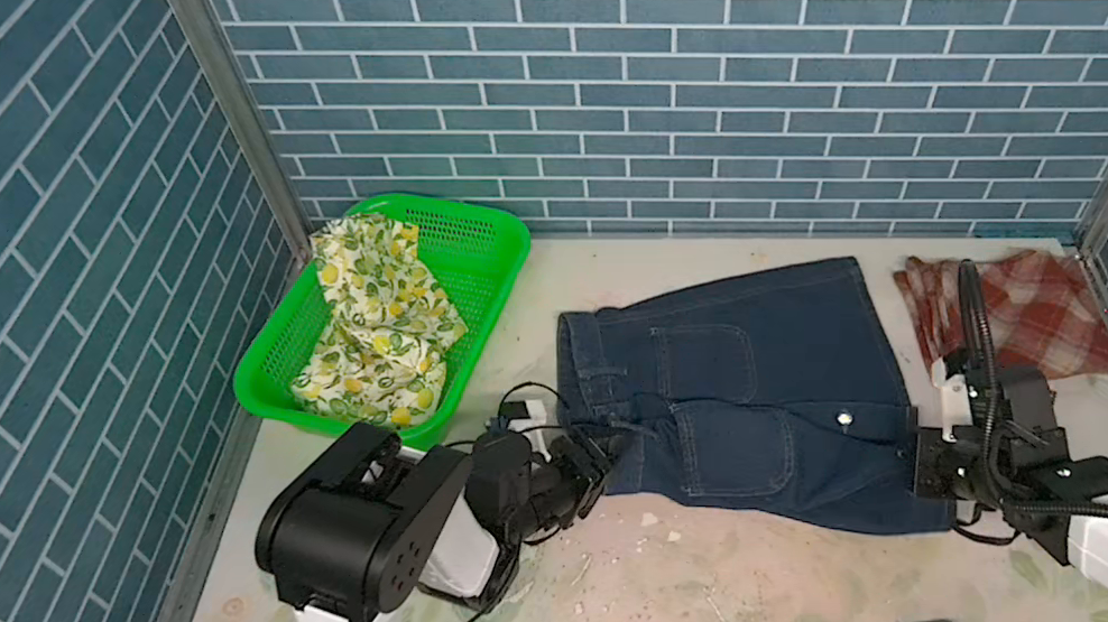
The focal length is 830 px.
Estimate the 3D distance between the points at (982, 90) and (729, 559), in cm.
68.4
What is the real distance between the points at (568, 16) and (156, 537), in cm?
76.1
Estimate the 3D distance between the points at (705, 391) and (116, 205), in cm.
68.4
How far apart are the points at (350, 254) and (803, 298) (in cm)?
61.2
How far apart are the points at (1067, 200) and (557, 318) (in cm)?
76.5
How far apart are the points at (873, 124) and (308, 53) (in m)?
0.74
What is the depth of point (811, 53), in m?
1.05
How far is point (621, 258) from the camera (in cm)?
122.7
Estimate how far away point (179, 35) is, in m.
0.98
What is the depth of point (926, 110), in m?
1.11
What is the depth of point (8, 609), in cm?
70.6
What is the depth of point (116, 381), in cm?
85.7
